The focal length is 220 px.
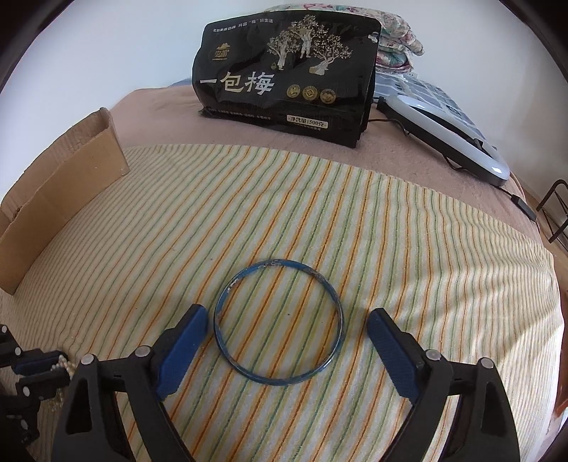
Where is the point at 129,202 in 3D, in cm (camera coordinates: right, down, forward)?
(-14.3, -4.1, 16.0)

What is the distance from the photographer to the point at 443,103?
532 millimetres

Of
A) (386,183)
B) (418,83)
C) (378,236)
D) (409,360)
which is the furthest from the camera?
(418,83)

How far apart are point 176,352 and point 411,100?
0.493 metres

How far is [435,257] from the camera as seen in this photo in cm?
13.0

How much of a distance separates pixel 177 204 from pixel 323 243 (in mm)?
116

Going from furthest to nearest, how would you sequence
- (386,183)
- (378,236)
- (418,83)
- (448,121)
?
(418,83)
(448,121)
(386,183)
(378,236)

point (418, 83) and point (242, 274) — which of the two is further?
point (418, 83)

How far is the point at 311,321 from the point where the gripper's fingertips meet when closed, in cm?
2.2

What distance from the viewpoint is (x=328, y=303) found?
0.382 feet

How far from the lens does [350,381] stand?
9.2 centimetres

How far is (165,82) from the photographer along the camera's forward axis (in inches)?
19.01

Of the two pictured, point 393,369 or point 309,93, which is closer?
point 393,369

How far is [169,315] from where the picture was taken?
10.9cm

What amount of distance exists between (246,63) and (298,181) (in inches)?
6.94

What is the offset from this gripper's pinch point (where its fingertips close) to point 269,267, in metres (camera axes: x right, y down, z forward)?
(-0.011, -0.025, -0.001)

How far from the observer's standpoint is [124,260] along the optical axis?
127mm

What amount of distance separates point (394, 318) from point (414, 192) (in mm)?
122

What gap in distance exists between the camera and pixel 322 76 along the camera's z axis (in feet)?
0.555

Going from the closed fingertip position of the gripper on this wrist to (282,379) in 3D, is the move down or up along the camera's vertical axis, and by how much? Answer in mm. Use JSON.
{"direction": "down", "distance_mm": 28}

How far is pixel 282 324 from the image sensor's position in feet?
0.359

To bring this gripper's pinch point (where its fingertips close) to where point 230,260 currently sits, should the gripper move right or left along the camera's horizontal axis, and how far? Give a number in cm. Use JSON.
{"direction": "left", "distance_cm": 3.5}

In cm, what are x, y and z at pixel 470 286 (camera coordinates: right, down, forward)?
(13.7, 2.9, 11.7)

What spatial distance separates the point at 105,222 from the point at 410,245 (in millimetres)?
253

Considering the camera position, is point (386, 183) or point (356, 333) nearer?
point (356, 333)

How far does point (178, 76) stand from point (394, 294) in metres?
0.850

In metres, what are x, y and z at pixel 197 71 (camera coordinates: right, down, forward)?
(-0.120, -0.239, 0.208)
